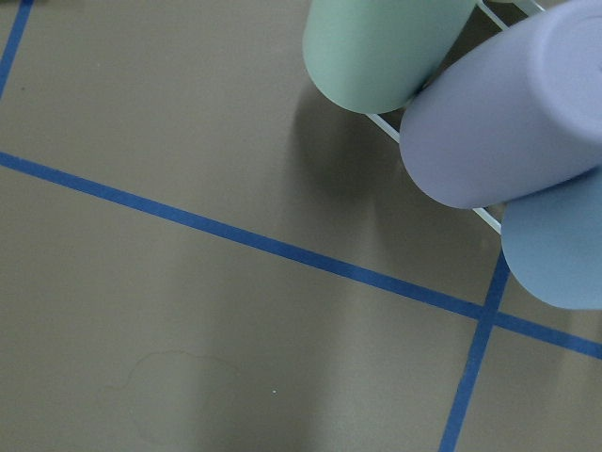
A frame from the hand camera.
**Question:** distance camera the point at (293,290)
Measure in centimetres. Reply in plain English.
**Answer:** The distance from the camera to the point at (293,290) is 31.0 centimetres.

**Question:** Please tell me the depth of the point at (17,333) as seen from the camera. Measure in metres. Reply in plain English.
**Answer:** Along the camera's viewing axis, the point at (17,333) is 0.324 metres out.

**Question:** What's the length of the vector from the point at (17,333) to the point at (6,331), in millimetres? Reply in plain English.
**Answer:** Taking depth into account, the point at (17,333) and the point at (6,331) are 9 millimetres apart.

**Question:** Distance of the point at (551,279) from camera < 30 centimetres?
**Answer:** Yes

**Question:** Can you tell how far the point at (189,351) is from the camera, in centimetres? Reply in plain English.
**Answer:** The point at (189,351) is at a depth of 31.4 centimetres.

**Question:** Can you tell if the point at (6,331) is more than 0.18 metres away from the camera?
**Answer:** Yes

